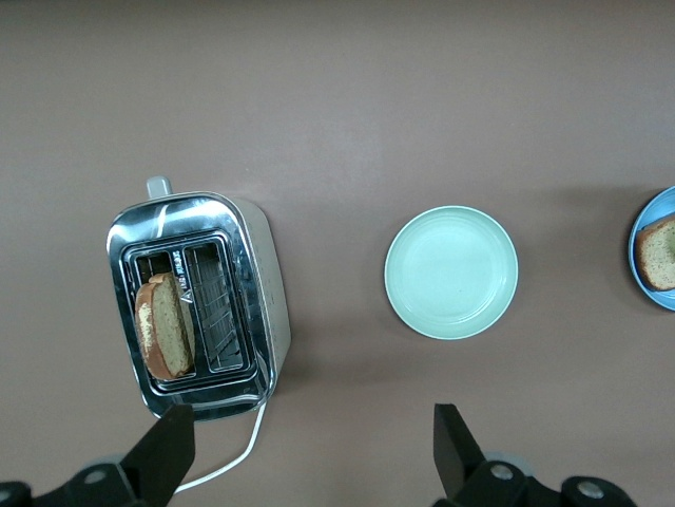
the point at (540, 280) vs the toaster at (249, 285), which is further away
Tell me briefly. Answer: It's the point at (540, 280).
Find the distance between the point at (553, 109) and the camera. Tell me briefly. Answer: Roughly 605 mm from the viewpoint.
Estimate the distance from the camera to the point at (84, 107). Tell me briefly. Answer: About 590 mm from the camera.
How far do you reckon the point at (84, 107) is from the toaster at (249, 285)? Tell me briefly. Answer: About 402 mm.
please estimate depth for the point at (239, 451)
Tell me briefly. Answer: It's roughly 641 mm from the lens.
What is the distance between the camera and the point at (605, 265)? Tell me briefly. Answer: Somewhere near 627 mm.
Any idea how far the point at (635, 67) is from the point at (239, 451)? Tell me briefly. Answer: The distance is about 838 mm.
